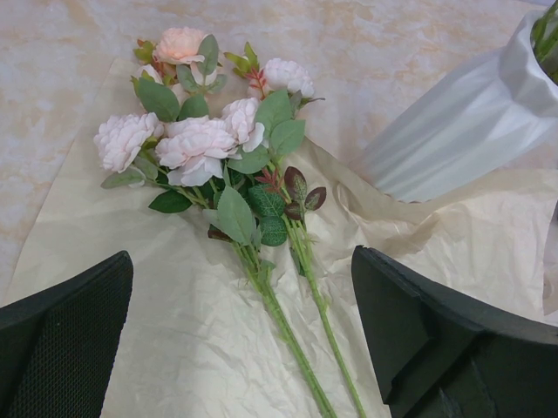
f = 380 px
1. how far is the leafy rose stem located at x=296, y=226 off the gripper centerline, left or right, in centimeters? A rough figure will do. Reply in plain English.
The lateral offset of the leafy rose stem located at x=296, y=226 from the gripper fingertips is 5 centimeters right.
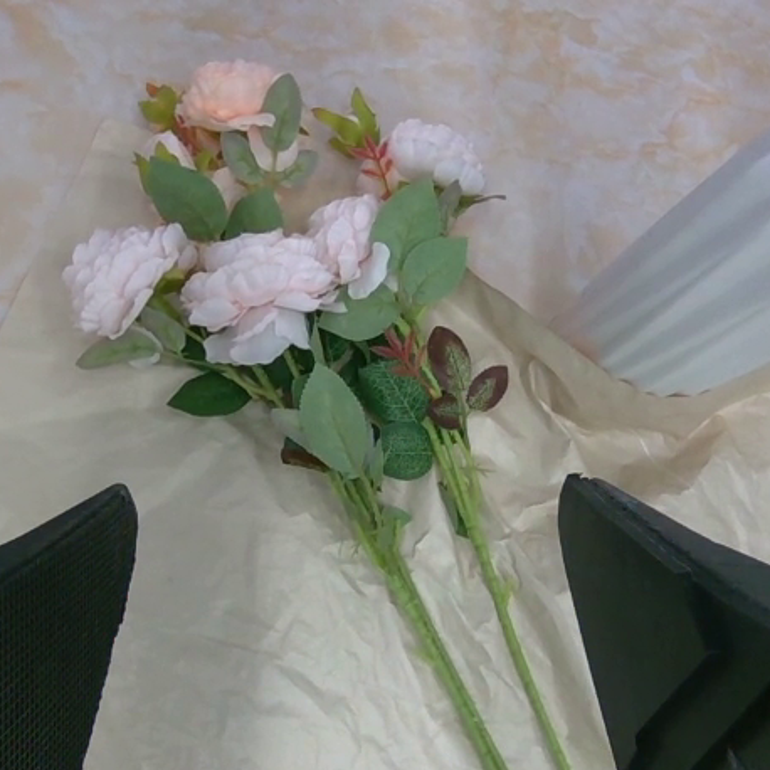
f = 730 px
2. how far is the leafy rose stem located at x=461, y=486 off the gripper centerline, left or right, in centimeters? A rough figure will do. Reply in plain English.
The lateral offset of the leafy rose stem located at x=461, y=486 from the gripper fingertips is 6 centimeters right.
